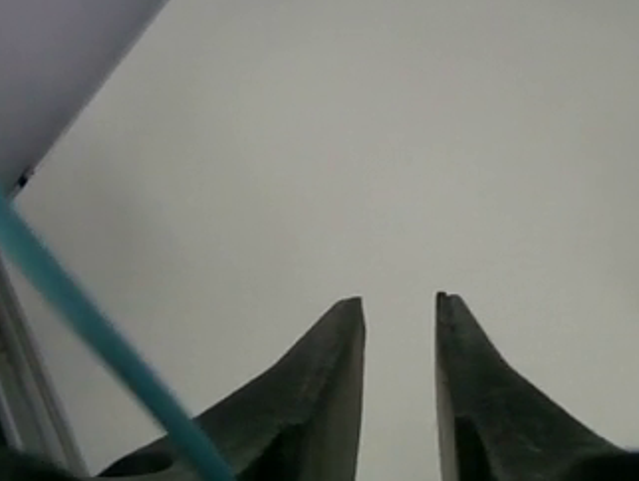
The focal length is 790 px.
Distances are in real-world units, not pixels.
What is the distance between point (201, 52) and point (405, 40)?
0.185 m

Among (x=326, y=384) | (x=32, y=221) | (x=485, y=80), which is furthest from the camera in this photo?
(x=32, y=221)

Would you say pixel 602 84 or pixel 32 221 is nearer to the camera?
pixel 602 84

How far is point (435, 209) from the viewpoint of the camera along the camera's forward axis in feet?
1.264

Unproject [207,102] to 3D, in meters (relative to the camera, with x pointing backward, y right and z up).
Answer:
(-0.544, -0.075, 0.094)

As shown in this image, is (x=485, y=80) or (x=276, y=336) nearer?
(x=485, y=80)

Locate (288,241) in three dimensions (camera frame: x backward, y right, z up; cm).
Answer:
(-44.3, -1.6, 0.0)

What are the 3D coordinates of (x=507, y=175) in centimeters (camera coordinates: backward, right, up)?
(-36.5, 8.9, 3.1)

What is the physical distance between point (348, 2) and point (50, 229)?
0.284 metres

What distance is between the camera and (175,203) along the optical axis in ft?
1.715

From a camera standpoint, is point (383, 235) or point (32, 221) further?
point (32, 221)

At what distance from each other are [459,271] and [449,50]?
0.130m

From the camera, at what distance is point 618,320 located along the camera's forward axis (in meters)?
0.305

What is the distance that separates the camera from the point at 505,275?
34.6cm

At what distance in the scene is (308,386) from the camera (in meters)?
0.100

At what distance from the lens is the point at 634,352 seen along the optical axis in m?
0.296

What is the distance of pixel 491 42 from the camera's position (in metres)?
0.401

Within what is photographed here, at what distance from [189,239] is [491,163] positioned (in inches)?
8.23

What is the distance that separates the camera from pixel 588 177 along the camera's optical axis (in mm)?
336

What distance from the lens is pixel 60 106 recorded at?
71.0 cm

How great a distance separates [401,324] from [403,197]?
0.068m

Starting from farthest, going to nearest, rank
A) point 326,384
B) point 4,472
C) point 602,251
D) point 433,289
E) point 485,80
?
point 485,80 → point 433,289 → point 602,251 → point 326,384 → point 4,472

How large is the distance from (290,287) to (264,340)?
0.031 metres
